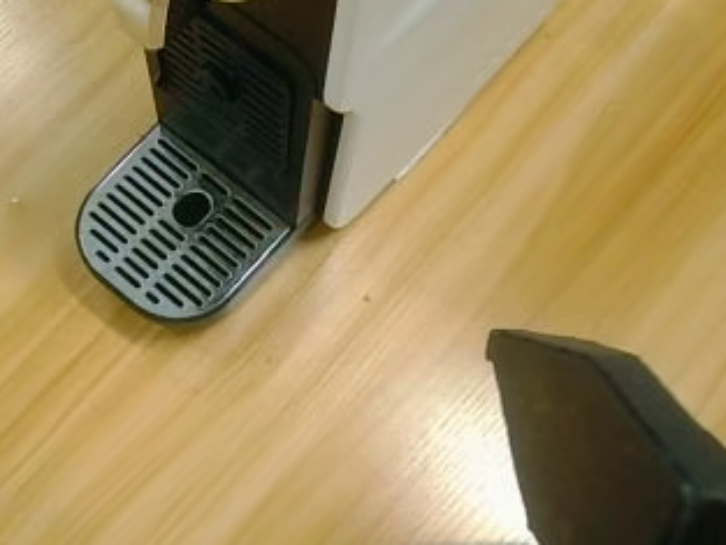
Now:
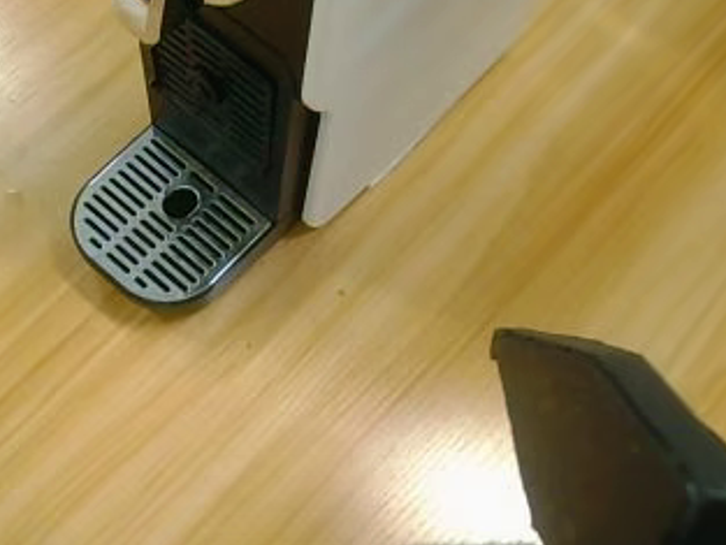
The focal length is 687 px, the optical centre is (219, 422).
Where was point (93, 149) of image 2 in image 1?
[99, 151]
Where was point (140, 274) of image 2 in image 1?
[151, 289]
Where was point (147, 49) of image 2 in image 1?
[151, 52]
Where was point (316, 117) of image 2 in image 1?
[339, 117]
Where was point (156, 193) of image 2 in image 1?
[166, 199]
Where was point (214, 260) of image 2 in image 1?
[230, 271]
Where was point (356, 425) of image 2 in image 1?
[387, 442]
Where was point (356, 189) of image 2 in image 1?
[380, 184]
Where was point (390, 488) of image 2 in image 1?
[425, 509]
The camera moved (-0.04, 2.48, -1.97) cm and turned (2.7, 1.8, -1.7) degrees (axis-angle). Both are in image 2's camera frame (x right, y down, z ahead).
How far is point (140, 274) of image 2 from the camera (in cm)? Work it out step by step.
Same point in image 1: (151, 289)
Lens distortion: small
Without the rotation = (151, 289) rotated by (-2.7, -1.8, 1.7) degrees = (133, 320)
Shift in y = 320 - 274 = 46 px
Pixels from centre = 320 - 422 = -102 px
Depth = (focal length × move down - pixels from centre × move ahead) / shift = (687 × 2.48 - (-102) × (-1.97)) / 46 = (1703.76 - 200.94) / 46 = 1502.82 / 46 = 32.7 cm
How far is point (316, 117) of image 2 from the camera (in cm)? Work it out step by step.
Same point in image 1: (339, 117)
Lens distortion: small
Without the rotation = (339, 117) rotated by (-2.7, -1.8, 1.7) degrees = (323, 160)
Shift in y = 160 - 117 = 43 px
Pixels from centre = 160 - 422 = -262 px
Depth = (focal length × move down - pixels from centre × move ahead) / shift = (687 × 2.48 - (-262) × (-1.97)) / 43 = (1703.76 - 516.14) / 43 = 1187.62 / 43 = 27.6 cm
